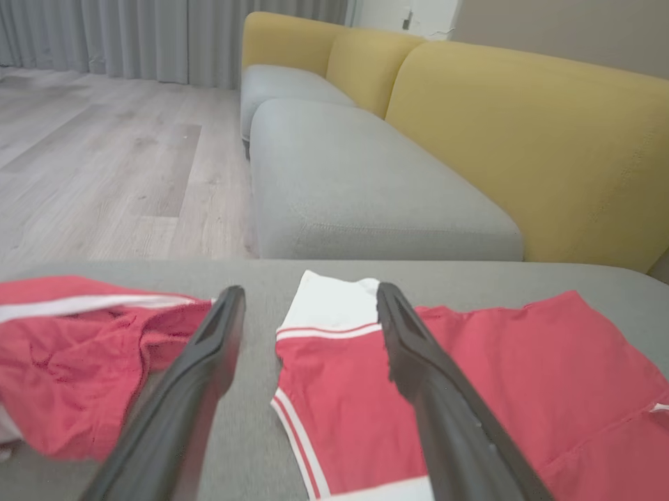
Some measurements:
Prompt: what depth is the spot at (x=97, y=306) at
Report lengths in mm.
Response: 282 millimeters

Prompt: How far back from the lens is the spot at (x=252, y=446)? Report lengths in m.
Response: 0.238 meters

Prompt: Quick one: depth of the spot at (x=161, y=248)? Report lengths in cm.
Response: 103.3 centimeters

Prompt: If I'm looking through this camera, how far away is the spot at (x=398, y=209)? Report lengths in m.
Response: 0.726 meters

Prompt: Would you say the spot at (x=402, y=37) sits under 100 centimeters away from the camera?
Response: No

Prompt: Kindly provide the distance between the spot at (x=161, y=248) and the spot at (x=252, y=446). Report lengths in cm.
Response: 94.4 centimeters

